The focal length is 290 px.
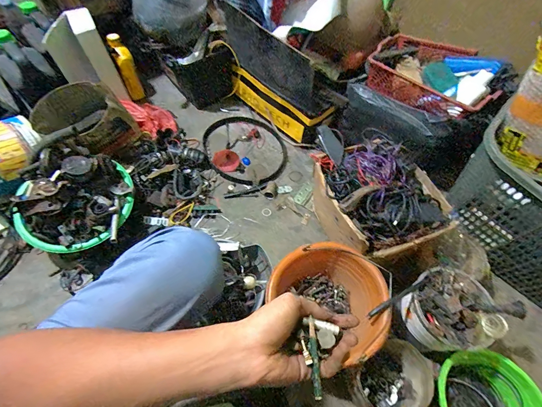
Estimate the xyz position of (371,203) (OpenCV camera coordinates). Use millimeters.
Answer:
(222, -1, 647)

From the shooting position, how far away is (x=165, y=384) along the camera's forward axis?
267mm

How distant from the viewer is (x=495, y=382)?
66.3 centimetres

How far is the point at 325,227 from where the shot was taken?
0.876 m

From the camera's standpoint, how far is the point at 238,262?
2.412 feet

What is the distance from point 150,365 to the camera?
270 millimetres

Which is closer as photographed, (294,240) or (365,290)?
(365,290)

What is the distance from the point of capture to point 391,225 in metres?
0.637

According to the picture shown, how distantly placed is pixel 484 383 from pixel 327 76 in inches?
36.65

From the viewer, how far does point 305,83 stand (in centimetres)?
98.1

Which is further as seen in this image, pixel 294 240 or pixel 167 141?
pixel 167 141

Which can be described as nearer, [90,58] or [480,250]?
[480,250]

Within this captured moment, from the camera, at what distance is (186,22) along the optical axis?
40.55 inches

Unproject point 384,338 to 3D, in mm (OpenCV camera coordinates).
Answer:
(220, 262, 570)

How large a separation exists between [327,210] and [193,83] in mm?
704

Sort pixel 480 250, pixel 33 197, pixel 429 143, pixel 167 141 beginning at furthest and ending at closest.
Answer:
pixel 167 141 → pixel 429 143 → pixel 480 250 → pixel 33 197

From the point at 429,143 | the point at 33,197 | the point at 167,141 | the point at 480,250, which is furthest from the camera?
the point at 167,141

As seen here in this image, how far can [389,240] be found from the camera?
0.640 metres

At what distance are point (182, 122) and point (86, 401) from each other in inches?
37.17

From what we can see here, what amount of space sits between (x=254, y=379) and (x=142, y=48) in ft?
3.573

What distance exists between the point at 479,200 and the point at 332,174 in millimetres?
407

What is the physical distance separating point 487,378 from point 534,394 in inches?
3.23

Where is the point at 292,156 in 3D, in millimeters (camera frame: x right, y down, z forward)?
(79, -173, 1078)
